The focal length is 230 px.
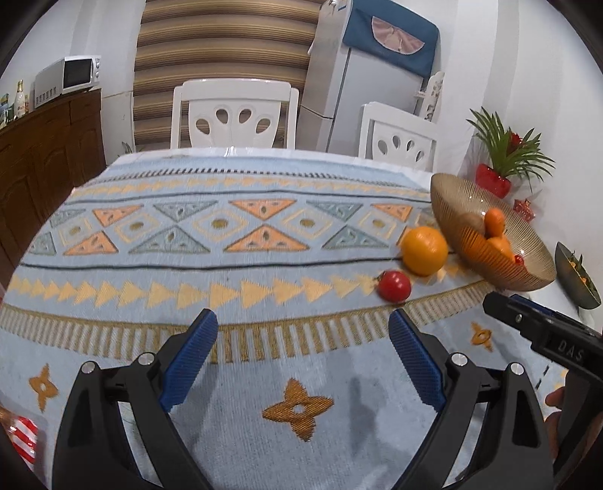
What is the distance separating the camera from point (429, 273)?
226 millimetres

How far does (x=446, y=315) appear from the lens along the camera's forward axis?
200 mm

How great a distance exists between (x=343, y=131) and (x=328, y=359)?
117.8 centimetres

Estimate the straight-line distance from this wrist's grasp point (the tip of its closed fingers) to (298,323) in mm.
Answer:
47

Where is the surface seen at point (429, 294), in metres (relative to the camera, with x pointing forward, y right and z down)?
(0.219, 0.136, 0.049)

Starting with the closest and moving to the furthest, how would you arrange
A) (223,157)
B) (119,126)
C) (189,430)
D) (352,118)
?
(189,430)
(223,157)
(352,118)
(119,126)

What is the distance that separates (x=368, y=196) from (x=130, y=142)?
188.0 centimetres

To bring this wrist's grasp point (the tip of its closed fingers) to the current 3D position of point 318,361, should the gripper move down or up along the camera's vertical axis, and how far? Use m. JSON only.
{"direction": "down", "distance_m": 0.044}

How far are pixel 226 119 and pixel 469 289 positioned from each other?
70.4cm

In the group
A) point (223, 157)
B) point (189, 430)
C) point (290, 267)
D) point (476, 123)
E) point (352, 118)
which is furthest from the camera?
point (352, 118)

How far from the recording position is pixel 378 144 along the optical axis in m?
0.702

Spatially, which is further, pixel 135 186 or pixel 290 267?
pixel 135 186

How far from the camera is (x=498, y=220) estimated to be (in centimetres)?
24.4

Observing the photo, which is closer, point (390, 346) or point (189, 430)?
point (189, 430)

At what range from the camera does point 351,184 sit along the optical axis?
374 mm

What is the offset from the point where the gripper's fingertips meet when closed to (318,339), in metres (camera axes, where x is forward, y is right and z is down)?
(0.034, 0.013, 0.032)

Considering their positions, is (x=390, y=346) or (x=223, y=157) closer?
(x=390, y=346)

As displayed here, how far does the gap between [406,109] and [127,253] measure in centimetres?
139.0

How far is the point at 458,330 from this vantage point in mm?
186

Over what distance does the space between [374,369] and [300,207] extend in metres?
0.211

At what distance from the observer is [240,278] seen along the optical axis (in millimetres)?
196

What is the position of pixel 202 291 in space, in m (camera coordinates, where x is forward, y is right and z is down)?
(0.177, -0.082, 0.035)

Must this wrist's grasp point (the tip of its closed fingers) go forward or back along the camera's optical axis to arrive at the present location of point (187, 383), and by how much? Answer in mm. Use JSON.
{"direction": "back", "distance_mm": 58}

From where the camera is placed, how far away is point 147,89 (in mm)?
1102

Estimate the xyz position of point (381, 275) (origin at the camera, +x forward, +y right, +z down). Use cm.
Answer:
(20.9, 7.5, 2.5)

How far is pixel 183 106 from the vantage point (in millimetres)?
524

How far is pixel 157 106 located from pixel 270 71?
0.866 m
